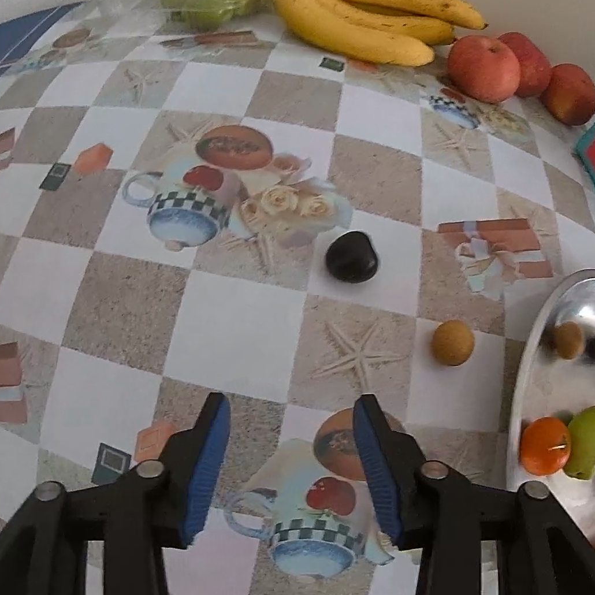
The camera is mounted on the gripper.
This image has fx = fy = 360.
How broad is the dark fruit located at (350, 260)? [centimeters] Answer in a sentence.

The real-world width of the dark fruit located at (350, 260) is close to 2.7 cm.

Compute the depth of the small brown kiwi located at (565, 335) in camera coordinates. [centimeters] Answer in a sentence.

The camera sees the small brown kiwi located at (565, 335) at a depth of 18.5 cm.

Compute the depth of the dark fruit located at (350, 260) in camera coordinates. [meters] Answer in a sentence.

From the lens, the dark fruit located at (350, 260) is about 0.186 m away.

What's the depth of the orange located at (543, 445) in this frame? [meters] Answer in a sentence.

The distance from the camera to the orange located at (543, 445) is 0.156 m.

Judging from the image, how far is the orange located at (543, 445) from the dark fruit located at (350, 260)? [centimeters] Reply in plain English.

Straight-line distance, the orange located at (543, 445) to the dark fruit located at (350, 260): 15.8 cm.

